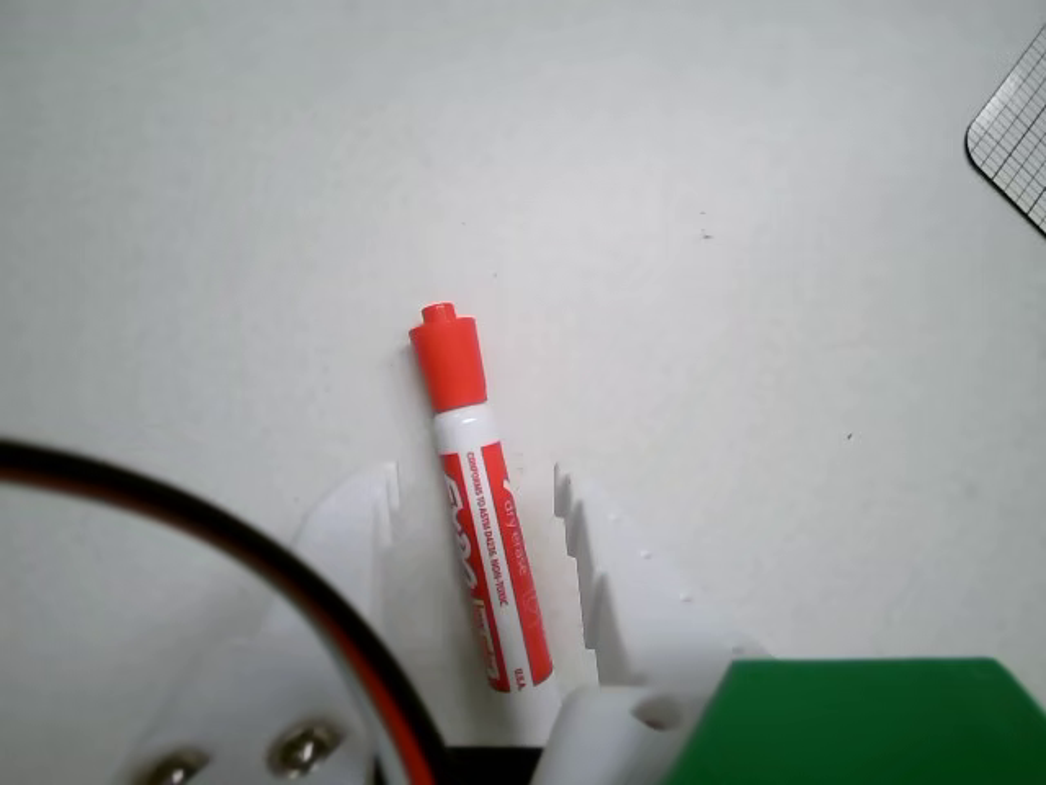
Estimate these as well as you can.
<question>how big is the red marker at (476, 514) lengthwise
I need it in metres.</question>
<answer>The longest measurement of the red marker at (476, 514) is around 0.113 metres.</answer>
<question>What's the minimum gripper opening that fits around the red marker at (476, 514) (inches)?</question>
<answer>The real-world width of the red marker at (476, 514) is close to 0.7 inches.</answer>
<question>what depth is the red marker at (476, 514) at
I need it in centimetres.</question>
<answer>The distance from the camera to the red marker at (476, 514) is 16.0 centimetres.</answer>
